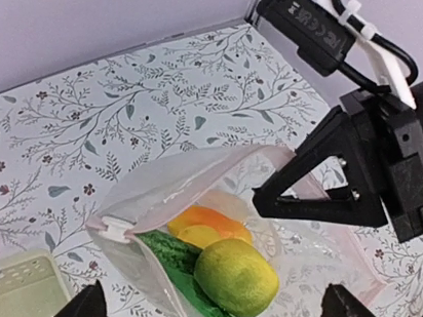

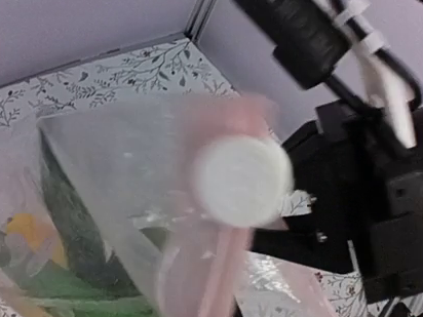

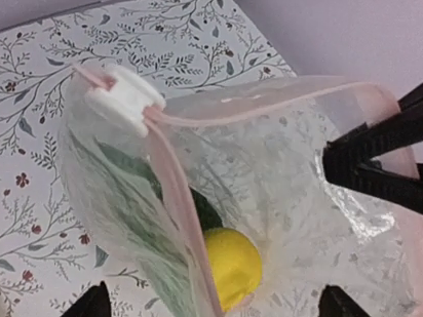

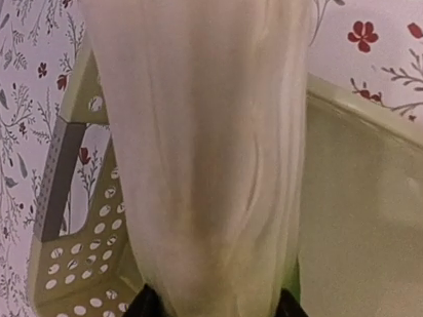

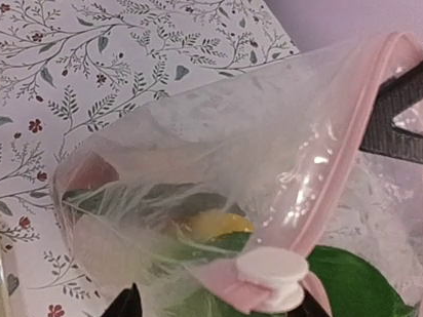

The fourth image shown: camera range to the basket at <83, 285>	24.3 cm.
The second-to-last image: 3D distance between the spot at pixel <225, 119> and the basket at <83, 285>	22.6 cm.
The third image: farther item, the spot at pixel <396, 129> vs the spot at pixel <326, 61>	The spot at pixel <326, 61>.
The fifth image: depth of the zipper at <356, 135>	9.2 cm.
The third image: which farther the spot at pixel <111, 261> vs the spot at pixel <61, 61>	The spot at pixel <61, 61>.
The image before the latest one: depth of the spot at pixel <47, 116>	31.2 cm.
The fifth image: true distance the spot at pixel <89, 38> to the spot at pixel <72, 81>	7.8 cm.
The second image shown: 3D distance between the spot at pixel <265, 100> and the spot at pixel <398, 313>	52.0 cm.
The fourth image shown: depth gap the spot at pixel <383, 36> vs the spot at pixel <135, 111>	8.9 cm.
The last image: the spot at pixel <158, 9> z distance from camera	51.8 cm.
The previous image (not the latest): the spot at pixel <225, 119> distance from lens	7.0 cm.
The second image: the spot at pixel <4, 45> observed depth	47.8 cm.
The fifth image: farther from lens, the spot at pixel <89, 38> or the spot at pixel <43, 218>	The spot at pixel <89, 38>.
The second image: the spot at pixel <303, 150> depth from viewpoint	14.3 cm.
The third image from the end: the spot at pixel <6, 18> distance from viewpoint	43.4 cm.
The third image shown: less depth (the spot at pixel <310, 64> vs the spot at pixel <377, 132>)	The spot at pixel <377, 132>.
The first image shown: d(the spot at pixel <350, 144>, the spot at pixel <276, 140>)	44.3 cm.
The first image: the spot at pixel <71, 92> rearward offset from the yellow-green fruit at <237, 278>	29.4 cm.
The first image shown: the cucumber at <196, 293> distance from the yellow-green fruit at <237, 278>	4.5 cm.
